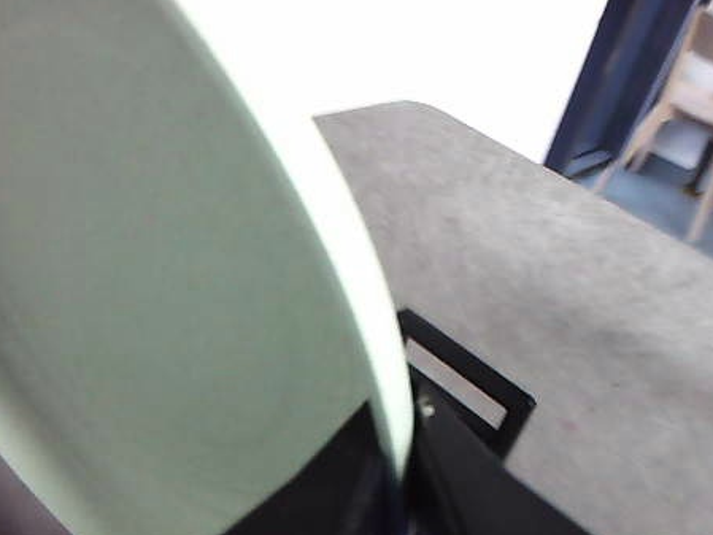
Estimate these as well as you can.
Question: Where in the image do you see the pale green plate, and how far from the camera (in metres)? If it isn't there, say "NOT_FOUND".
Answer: [121, 283], 0.172 meters

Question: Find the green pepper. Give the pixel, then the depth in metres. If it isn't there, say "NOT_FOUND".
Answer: NOT_FOUND

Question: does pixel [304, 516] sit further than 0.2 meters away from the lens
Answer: No.

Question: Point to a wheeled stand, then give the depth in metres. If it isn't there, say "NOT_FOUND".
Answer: NOT_FOUND

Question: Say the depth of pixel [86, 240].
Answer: 0.172 meters.

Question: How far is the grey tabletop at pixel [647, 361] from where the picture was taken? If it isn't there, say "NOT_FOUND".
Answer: 0.682 meters.

